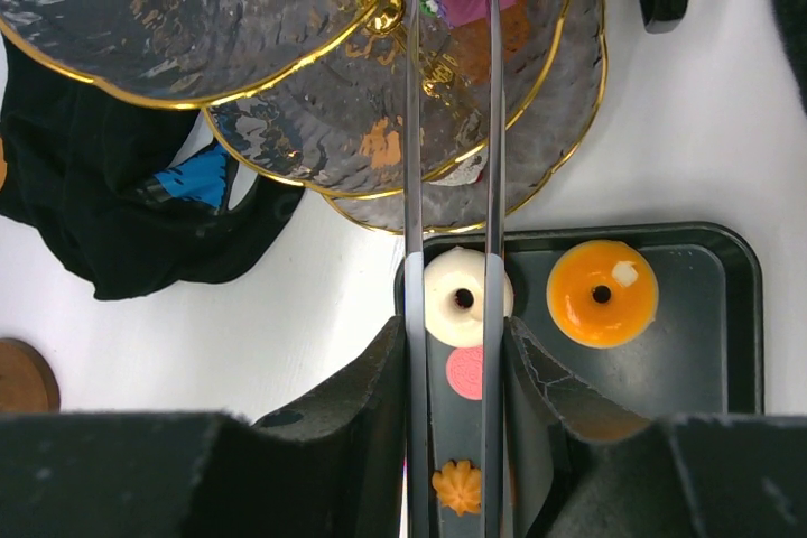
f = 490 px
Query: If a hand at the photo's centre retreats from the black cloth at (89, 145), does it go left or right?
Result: right
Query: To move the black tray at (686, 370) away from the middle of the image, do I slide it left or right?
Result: right
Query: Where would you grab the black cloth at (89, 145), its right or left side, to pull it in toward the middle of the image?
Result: right
